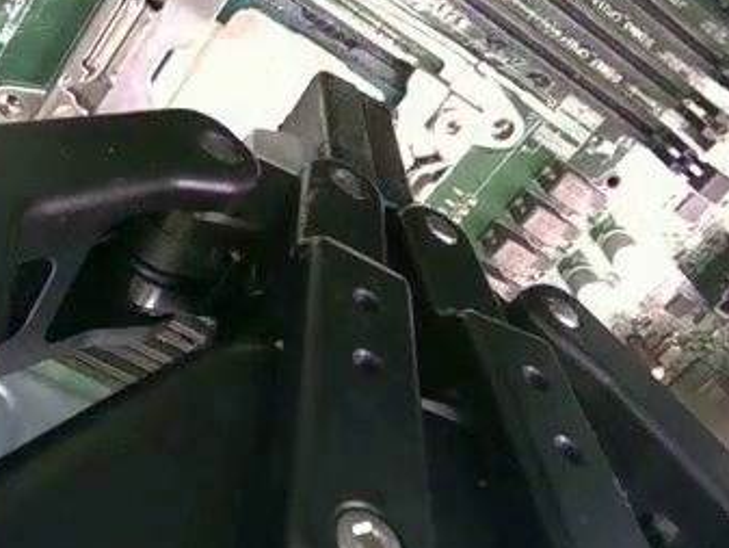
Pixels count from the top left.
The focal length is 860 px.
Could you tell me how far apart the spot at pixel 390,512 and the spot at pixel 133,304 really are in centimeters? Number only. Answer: 5.1
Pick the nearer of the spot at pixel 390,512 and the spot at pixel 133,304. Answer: spot at pixel 390,512
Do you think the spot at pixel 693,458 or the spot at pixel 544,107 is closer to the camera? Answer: spot at pixel 693,458
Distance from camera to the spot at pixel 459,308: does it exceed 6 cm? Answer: yes
